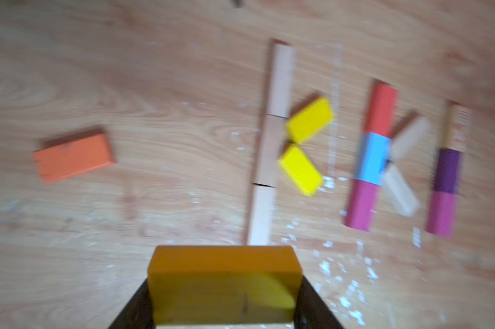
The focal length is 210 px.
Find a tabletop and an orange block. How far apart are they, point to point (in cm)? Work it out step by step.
Tabletop: at (22, 278), depth ≈ 20.1 cm
Orange block: at (74, 156), depth ≈ 19.4 cm
Gap in the image plane ≈ 12.3 cm
Depth gap = 20.1 − 19.4 = 0.7 cm
Distance = √(gap in the image plane² + depth gap²) = √(12.3² + 0.7²) = 12.3 cm
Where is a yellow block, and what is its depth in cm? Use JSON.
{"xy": [224, 284], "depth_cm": 7.7}
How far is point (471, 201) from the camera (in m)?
0.342
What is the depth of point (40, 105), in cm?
19.9
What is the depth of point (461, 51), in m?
0.321
